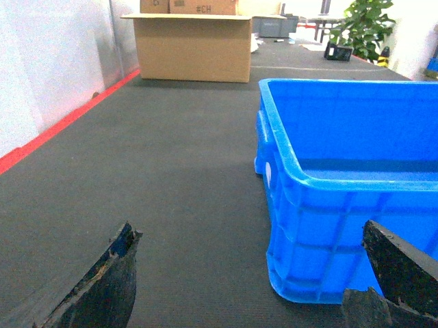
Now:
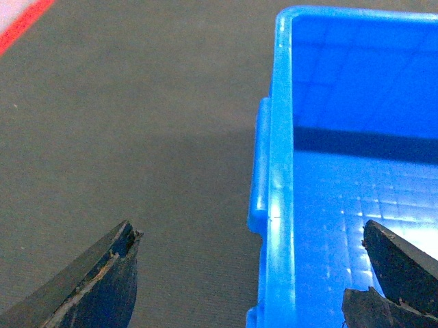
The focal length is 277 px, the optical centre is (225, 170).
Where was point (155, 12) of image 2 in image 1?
[168, 109]
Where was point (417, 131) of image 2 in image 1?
[357, 155]
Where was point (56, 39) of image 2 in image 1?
[99, 124]
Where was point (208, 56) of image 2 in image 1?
[210, 129]
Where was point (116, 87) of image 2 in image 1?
[146, 146]
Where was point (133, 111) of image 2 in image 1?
[161, 157]
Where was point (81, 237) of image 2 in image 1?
[133, 222]
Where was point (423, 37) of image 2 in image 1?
[338, 91]
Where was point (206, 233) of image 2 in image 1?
[225, 215]
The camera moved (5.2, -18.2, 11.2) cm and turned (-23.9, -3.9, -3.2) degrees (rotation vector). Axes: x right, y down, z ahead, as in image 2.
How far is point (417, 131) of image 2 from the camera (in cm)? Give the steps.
In image 1: (357, 155)
Lens distortion: small
Without the rotation = (357, 155) rotated by (23.9, 3.9, 3.2) degrees = (403, 35)
Shift in y = 35 - 131 = -96 px
Pixels from centre = 35 - 170 = -135 px
Depth = (focal length * move down - pixels from centre * move ahead) / shift = (277 * (-18.2) - (-135) * 11.2) / (-96) = (-5041.4 - (-1512)) / (-96) = -3529.4 / (-96) = 36.8 cm
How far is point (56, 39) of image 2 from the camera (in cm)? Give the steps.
In image 1: (99, 124)
Lens distortion: small
Without the rotation = (99, 124) rotated by (23.9, 3.9, 3.2) degrees = (107, -17)
Shift in y = -17 - 39 = -56 px
Pixels from centre = -17 - 170 = -187 px
Depth = (focal length * move down - pixels from centre * move ahead) / shift = (277 * (-18.2) - (-187) * 11.2) / (-56) = (-5041.4 - (-2094.4)) / (-56) = -2947 / (-56) = 52.6 cm
